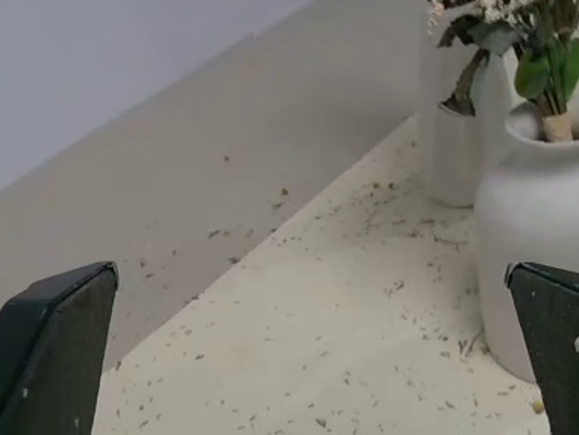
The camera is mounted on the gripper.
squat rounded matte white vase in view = True.
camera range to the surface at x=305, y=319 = 38.9 centimeters.
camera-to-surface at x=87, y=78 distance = 71.1 centimeters.
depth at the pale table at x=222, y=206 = 52.7 centimeters.
